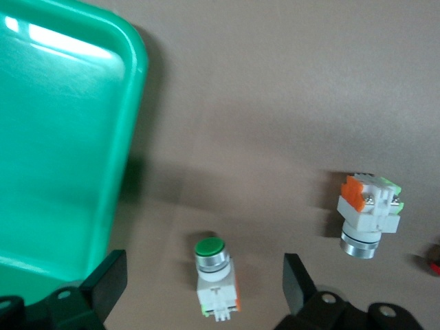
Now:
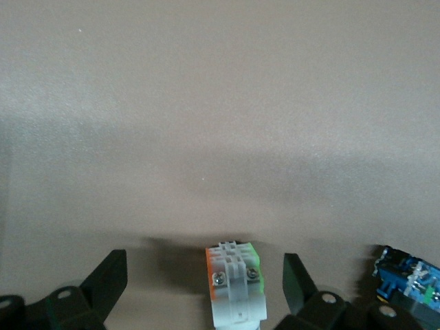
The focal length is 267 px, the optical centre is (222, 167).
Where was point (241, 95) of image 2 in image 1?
[412, 50]
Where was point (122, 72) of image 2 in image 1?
[316, 14]
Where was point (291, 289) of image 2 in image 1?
on the gripper
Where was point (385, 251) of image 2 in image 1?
out of view
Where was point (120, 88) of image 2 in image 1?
[311, 29]
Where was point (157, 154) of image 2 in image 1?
[327, 92]
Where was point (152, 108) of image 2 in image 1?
[333, 51]
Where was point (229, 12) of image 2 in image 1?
out of view
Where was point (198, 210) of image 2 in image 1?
[346, 144]
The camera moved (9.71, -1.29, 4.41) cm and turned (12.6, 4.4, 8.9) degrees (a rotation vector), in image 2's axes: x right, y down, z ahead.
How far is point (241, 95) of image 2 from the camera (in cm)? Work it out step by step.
Match in image 1: (412, 50)
Lens distortion: small
Corrected for the turn = (412, 50) rotated by (-12.6, -4.4, -8.9) degrees = (357, 96)
Parallax in x = 357 - 241 = 116 px
Pixels from centre = 357 - 222 = 135 px
Depth = (focal length * move right - pixels from centre * move ahead) / parallax = (267 * 9.71 - 135 * 4.41) / 116 = (2592.57 - 595.35) / 116 = 1997.22 / 116 = 17.2 cm
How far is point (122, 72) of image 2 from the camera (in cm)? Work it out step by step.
Match in image 1: (316, 14)
Lens distortion: small
Corrected for the turn = (316, 14) rotated by (-12.6, -4.4, -8.9) degrees = (268, 77)
Parallax in x = 268 - 122 = 146 px
Pixels from centre = 268 - 222 = 46 px
Depth = (focal length * move right - pixels from centre * move ahead) / parallax = (267 * 9.71 - 46 * 4.41) / 146 = (2592.57 - 202.86) / 146 = 2389.71 / 146 = 16.4 cm
